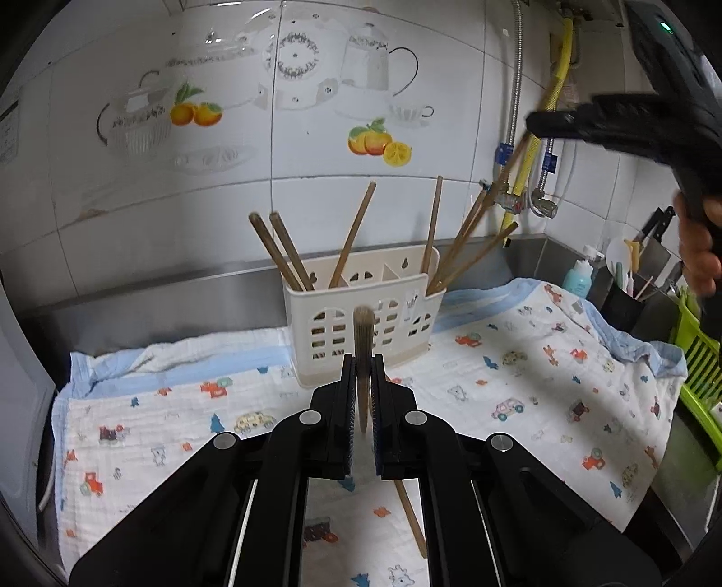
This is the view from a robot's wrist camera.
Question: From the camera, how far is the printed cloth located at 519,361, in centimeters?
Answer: 37.9 cm

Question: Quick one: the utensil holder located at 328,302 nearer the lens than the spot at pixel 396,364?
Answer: yes

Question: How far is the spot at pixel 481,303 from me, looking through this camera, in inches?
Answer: 20.1 in

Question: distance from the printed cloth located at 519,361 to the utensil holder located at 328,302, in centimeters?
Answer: 31.7 cm

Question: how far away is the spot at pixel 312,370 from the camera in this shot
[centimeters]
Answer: 31.3 cm

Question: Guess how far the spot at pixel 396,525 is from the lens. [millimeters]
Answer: 188 mm

